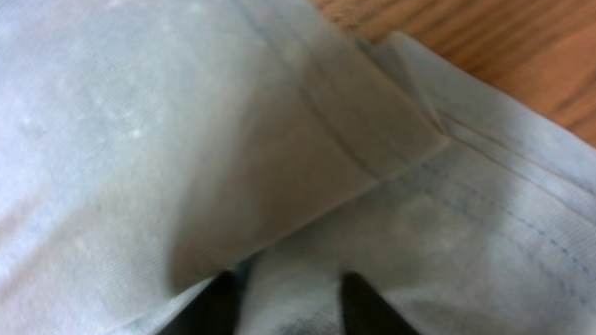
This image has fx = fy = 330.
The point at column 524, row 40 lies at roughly 8 cm from the camera.
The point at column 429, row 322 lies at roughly 10 cm from the camera.
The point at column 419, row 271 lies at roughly 9 cm from the camera.
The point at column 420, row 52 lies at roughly 8 cm from the camera.
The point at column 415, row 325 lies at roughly 10 cm from the camera.
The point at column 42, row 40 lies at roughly 9 cm from the camera.
